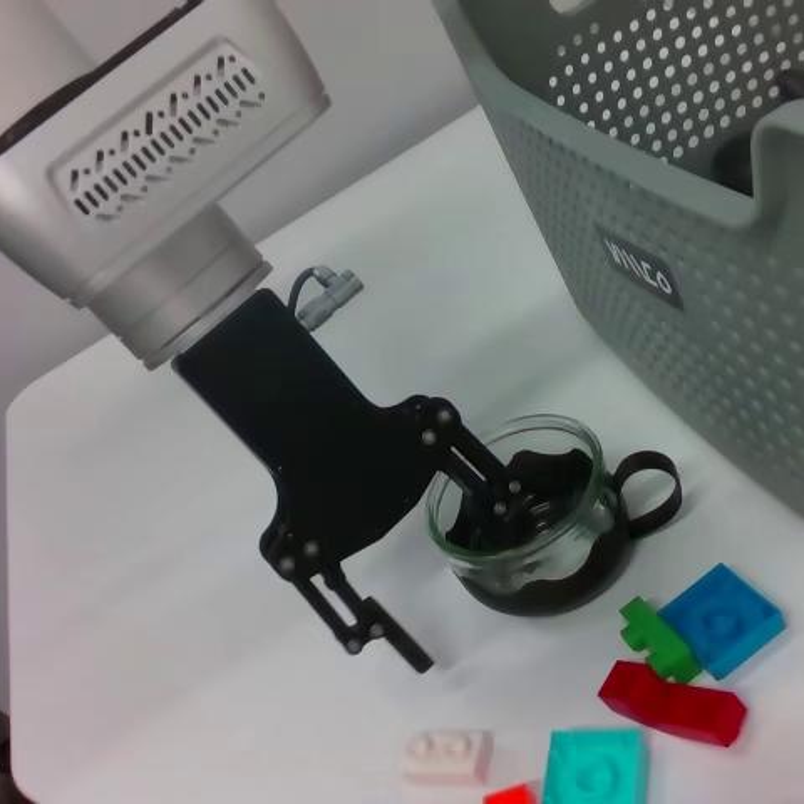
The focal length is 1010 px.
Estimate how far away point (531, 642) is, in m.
0.392
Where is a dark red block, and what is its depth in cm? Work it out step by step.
Pixel: (694, 712)
Edge pixels: (606, 682), (741, 727)
Size in the image = sqrt((741 - 606)^2 + (727 - 682)^2) = 142 px
True size: about 4.8 cm
Depth = focal length * true size / size in the image = 1010 * 4.8 / 142 = 34.1 cm
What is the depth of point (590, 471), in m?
0.399
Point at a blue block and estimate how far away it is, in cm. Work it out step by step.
Pixel: (721, 615)
Edge pixels: (695, 583), (752, 654)
Size in the image = sqrt((752 - 695)^2 + (654 - 583)^2) = 91 px
True size: about 3.1 cm
Depth = focal length * true size / size in the image = 1010 * 3.1 / 91 = 34.4 cm
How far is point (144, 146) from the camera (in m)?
0.279
